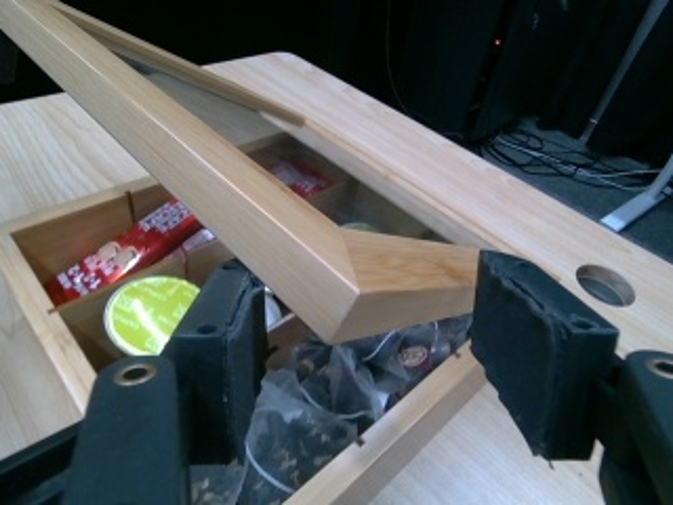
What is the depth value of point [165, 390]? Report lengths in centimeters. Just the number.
6.1

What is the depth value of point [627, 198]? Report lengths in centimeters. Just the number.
177.2

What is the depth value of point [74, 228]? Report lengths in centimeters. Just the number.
27.1

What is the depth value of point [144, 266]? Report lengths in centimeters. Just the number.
26.8

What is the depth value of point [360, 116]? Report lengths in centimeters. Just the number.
56.7

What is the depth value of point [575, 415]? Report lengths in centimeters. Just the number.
7.2

